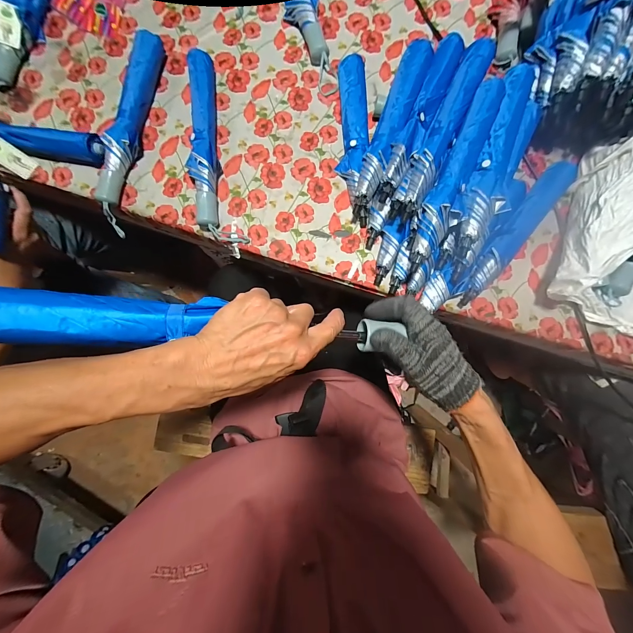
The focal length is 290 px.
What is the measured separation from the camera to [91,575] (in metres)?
0.19

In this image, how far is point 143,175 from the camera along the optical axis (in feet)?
1.91

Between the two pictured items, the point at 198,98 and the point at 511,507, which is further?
the point at 198,98

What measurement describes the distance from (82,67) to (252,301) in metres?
0.79

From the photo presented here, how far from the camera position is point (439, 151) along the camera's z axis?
47.1 cm

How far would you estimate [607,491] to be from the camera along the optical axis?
0.61 m

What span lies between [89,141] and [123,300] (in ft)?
1.71

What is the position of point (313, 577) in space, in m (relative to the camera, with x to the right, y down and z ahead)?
(-0.002, 0.184, 0.204)

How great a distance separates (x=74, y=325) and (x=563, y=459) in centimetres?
169.0

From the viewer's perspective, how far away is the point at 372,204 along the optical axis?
541 mm

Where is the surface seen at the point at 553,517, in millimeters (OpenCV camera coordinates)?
(244, 206, 296)

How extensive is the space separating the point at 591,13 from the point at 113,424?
1.80m

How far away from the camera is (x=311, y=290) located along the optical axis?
1.07 m

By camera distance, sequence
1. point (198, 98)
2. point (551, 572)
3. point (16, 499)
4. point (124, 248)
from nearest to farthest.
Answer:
point (16, 499)
point (551, 572)
point (198, 98)
point (124, 248)

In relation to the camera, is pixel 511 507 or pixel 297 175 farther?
pixel 297 175

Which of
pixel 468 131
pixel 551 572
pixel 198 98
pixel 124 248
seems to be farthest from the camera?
pixel 124 248

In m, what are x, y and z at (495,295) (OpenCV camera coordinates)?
(0.345, -0.043, 0.552)

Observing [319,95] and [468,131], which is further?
[319,95]

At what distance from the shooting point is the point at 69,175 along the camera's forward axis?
0.59 meters

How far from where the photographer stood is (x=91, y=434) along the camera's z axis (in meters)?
1.21

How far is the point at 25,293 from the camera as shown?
0.23 metres

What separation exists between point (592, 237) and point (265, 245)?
55.6cm

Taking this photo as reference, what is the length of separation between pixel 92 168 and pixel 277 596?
786 mm
